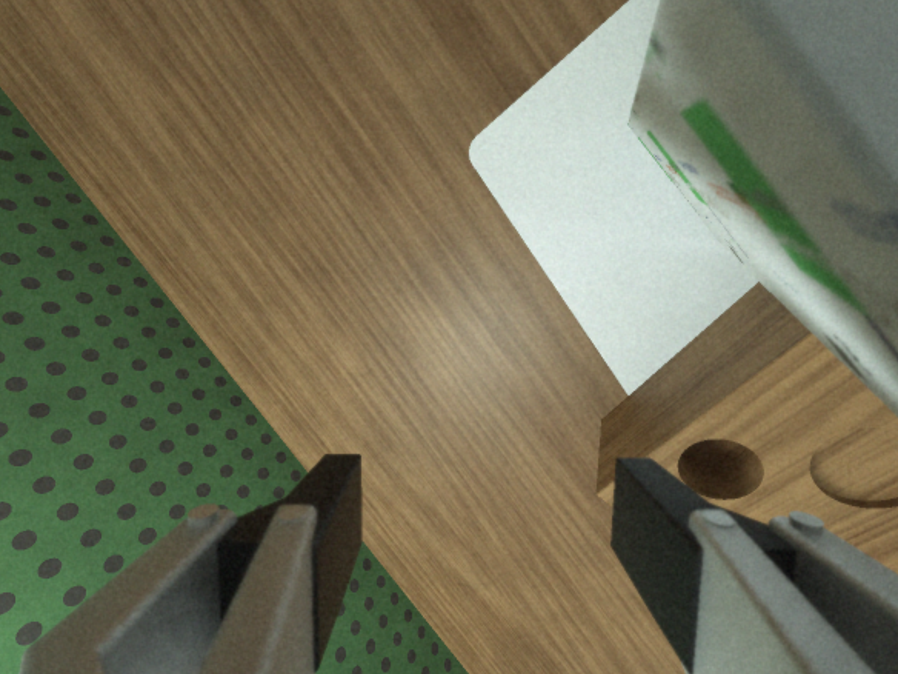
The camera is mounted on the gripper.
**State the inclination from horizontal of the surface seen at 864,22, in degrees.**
0°

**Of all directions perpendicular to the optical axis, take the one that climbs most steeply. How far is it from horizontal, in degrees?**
32°

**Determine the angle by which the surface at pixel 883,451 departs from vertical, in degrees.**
90°

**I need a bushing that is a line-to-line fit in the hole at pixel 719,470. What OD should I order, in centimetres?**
3.2 cm

